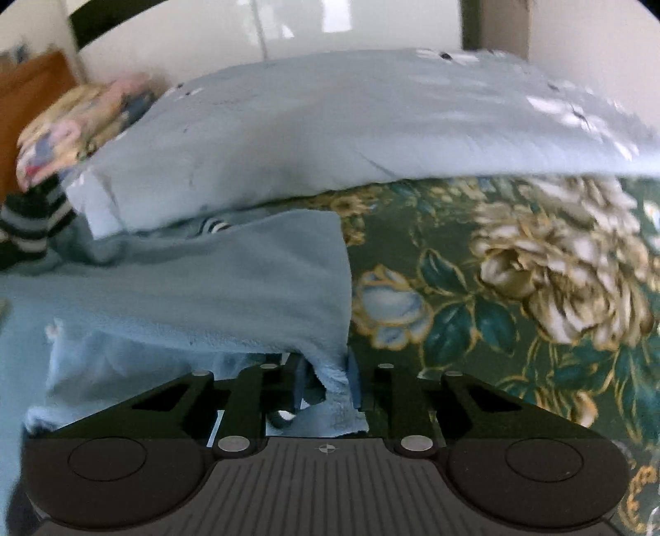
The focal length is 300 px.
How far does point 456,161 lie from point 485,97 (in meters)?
0.243

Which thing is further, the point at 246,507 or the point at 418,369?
the point at 418,369

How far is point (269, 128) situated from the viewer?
1.326ft

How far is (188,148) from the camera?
41.2 cm

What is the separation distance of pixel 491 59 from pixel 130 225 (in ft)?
4.029

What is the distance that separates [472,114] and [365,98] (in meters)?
0.176

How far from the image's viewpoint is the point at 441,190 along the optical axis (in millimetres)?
344

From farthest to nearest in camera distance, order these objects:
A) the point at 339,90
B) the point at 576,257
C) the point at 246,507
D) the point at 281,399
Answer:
the point at 339,90
the point at 576,257
the point at 281,399
the point at 246,507

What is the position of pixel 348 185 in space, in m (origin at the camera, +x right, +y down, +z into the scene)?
(0.027, -0.118, 0.361)

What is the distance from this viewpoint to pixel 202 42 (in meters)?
1.093

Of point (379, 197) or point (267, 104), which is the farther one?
point (267, 104)

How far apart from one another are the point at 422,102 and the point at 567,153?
0.243 meters

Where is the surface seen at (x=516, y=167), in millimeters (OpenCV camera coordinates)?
(253, -155, 336)

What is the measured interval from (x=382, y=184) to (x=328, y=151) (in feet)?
0.257

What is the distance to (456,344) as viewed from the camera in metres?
0.217

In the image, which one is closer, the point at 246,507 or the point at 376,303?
the point at 246,507

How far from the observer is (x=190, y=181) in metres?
0.366

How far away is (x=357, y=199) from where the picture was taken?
0.355 metres

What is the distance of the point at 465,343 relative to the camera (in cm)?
21.6

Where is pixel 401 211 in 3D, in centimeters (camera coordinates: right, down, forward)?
(8.3, -7.9, 32.8)

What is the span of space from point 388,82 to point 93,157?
0.705 meters

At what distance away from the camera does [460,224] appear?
0.991ft

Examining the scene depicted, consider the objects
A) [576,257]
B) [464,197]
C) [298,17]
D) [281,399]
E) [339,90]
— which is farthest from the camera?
[298,17]
